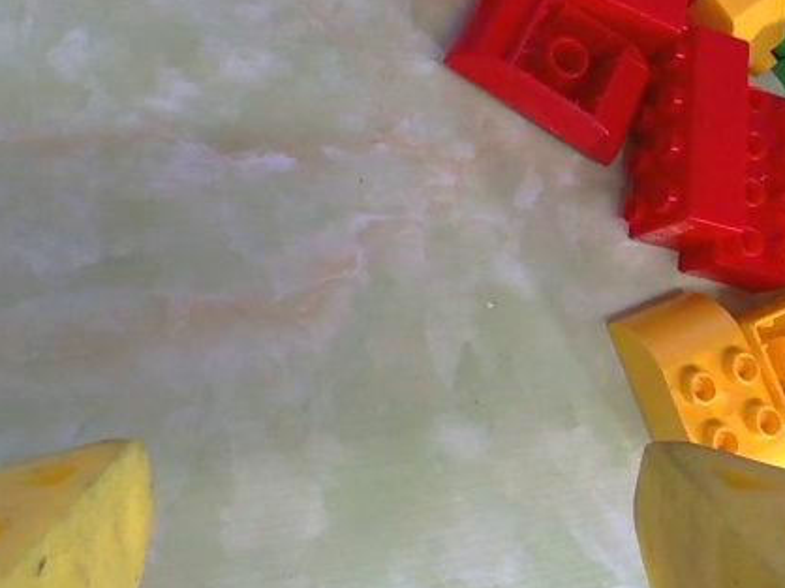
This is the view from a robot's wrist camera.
Moving the yellow brick at [746, 6] horizontally to reach the red plastic brick at [558, 66]: right or left?

Left.

Is the red plastic brick at [558, 66] more than 76 mm wide? Answer yes or no.

No.

